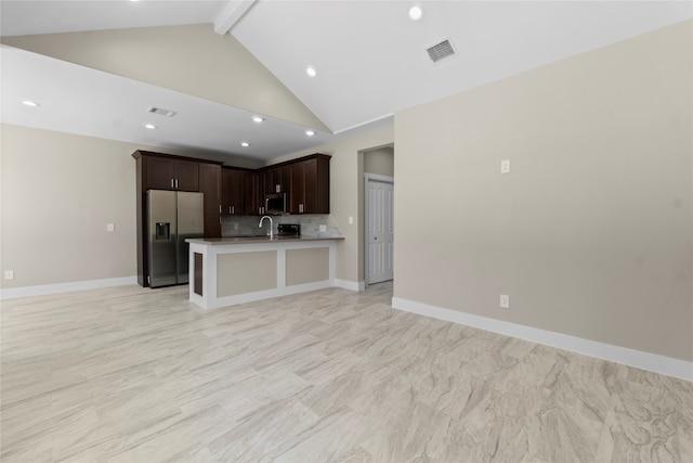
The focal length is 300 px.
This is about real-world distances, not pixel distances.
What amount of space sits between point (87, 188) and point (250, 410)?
5.35m

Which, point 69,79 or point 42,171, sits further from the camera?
point 42,171

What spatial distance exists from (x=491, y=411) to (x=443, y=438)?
426 millimetres

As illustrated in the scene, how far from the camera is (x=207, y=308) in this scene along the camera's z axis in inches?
152

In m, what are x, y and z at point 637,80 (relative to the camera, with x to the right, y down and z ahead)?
(2.31, -1.19, 2.37)

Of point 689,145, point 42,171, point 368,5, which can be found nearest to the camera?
point 689,145

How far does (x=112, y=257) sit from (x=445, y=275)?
18.5ft

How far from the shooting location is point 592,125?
2555 mm

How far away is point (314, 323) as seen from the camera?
11.1ft

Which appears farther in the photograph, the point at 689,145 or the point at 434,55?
the point at 434,55

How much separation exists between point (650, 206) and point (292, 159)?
16.3 ft

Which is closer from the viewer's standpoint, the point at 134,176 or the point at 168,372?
the point at 168,372

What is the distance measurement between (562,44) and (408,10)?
1.38 metres

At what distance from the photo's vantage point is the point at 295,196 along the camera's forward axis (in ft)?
18.7

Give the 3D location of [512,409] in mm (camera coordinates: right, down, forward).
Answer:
(1021, 1091, 1834)

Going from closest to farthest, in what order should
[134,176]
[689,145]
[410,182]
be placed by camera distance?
[689,145], [410,182], [134,176]

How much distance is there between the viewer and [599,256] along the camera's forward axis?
2.54 meters

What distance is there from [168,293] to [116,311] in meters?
1.00

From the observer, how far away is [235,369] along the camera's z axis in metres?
2.32

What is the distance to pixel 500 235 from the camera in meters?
3.08

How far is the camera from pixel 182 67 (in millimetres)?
3438

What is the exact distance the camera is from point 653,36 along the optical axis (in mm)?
2299

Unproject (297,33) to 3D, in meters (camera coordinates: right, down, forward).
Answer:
(-0.56, -2.26, 3.40)
